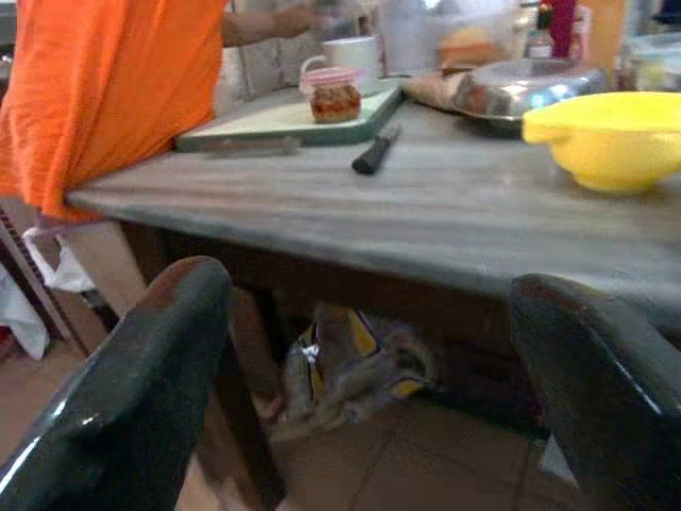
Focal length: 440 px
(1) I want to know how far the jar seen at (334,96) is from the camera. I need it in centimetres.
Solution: 52.2 cm
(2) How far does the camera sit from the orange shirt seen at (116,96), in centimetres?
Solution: 54.8 cm
